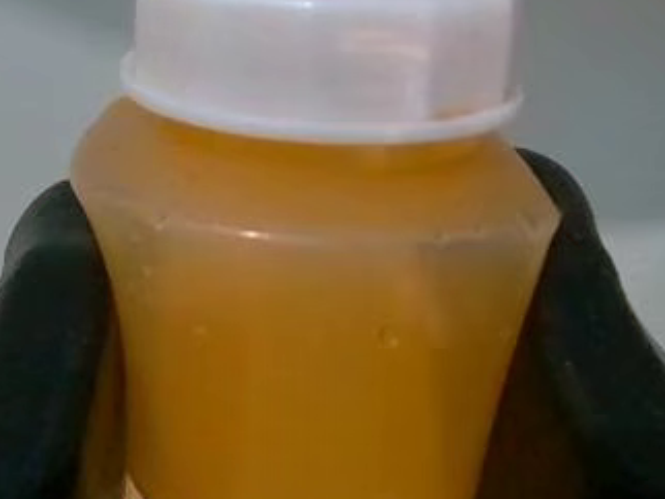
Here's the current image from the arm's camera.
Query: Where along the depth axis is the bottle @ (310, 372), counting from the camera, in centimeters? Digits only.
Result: 6.3
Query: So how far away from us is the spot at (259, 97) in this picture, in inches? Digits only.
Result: 2.5
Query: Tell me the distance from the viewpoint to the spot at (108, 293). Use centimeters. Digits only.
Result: 6.4
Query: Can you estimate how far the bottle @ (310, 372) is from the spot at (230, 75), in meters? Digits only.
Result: 0.023
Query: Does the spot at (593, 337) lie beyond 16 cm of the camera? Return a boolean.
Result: False
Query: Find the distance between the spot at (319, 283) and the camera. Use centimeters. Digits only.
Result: 6.1
